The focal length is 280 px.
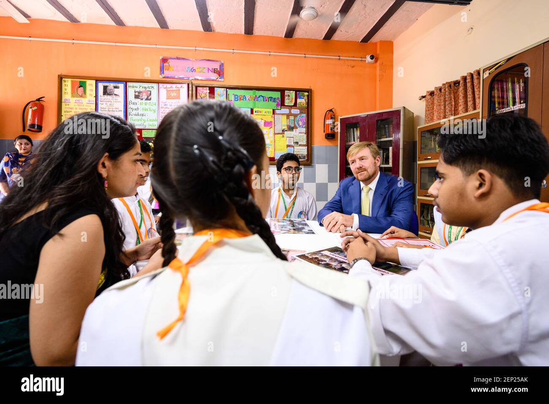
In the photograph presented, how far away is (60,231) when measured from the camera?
81cm

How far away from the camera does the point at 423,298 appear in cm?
69

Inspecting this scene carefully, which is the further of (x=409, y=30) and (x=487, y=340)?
(x=409, y=30)

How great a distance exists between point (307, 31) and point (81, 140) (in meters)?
4.01

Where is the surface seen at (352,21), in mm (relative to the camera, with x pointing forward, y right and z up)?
(3826, 1062, 2448)

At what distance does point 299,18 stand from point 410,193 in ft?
9.26

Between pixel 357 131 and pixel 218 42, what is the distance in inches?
95.9

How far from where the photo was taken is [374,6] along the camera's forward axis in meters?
3.49

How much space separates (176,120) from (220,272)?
1.11ft

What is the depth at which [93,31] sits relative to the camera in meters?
3.99

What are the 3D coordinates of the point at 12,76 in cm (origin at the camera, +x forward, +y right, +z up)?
(389, -360, 172)

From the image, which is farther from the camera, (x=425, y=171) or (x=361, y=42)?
(x=361, y=42)

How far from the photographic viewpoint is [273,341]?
506 mm

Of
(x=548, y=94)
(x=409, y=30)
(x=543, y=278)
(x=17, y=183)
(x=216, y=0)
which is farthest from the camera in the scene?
(x=409, y=30)

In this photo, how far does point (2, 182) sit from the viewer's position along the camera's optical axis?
3551 millimetres

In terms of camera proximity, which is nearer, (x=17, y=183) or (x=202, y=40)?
(x=17, y=183)

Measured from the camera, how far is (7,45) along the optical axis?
3887 millimetres

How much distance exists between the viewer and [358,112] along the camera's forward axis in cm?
451

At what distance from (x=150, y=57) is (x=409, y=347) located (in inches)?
184

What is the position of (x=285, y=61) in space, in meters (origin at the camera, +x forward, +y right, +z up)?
(4.31, 0.16, 2.15)

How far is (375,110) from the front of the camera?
4246 mm

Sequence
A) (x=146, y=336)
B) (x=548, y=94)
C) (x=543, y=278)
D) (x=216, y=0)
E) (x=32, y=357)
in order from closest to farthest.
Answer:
(x=146, y=336) → (x=543, y=278) → (x=32, y=357) → (x=548, y=94) → (x=216, y=0)
